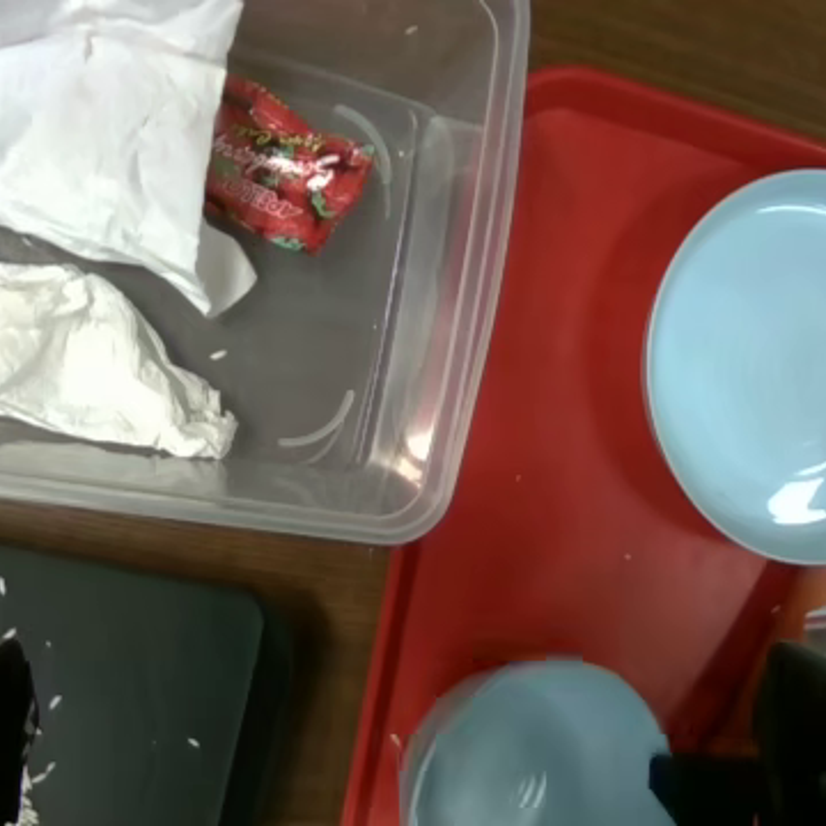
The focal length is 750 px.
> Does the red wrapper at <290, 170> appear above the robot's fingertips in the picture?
Yes.
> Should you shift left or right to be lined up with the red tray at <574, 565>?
Right, no doubt.
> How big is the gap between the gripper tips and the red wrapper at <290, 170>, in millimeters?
The fingertips are 244mm from the red wrapper at <290, 170>.
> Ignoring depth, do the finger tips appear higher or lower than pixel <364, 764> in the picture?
The finger tips are higher in the picture.
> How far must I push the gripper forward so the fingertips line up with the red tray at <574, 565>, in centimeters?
20.8cm from the fingertips.
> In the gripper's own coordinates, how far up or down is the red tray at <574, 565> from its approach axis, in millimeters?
The up/down offset of the red tray at <574, 565> from the tool axis, in the end effector's frame, is 142mm down.
